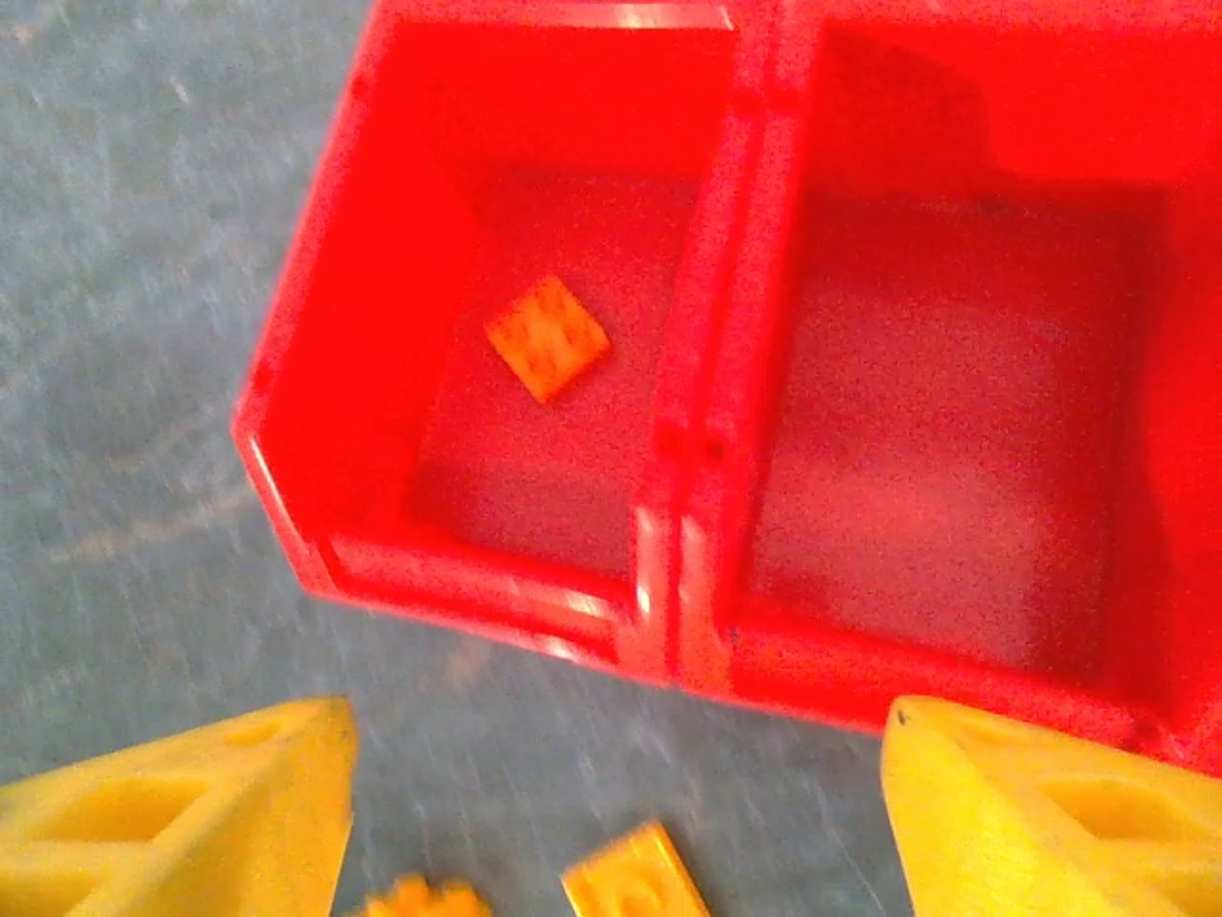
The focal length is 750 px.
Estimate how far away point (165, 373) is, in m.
0.305
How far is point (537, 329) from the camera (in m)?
0.257
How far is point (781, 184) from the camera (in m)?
0.176
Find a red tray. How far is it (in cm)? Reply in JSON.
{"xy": [888, 447], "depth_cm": 23.1}
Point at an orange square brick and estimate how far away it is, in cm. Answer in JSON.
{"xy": [548, 339], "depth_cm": 25.6}
